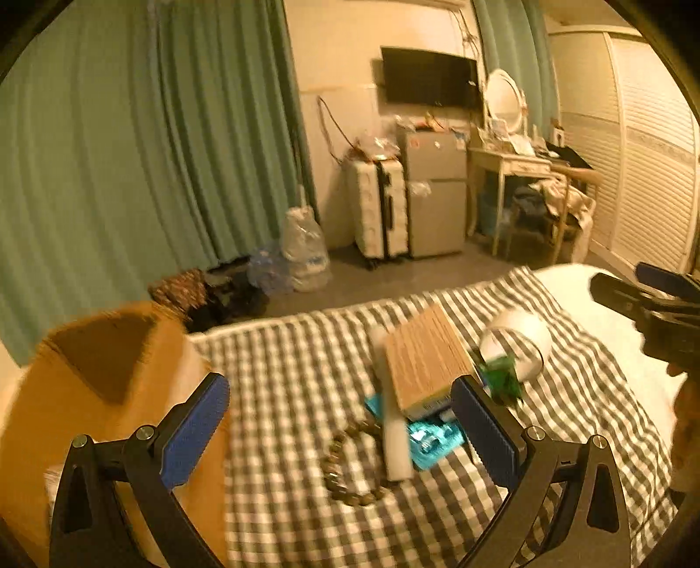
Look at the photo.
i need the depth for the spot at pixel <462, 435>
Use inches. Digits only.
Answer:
8.1
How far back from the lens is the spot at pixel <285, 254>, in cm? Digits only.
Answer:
140.5
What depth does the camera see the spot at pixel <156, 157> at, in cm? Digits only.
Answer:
121.2
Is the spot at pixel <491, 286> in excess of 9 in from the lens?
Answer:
Yes.
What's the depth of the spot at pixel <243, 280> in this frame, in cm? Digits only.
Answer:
159.5
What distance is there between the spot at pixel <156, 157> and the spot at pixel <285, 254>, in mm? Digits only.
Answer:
1079
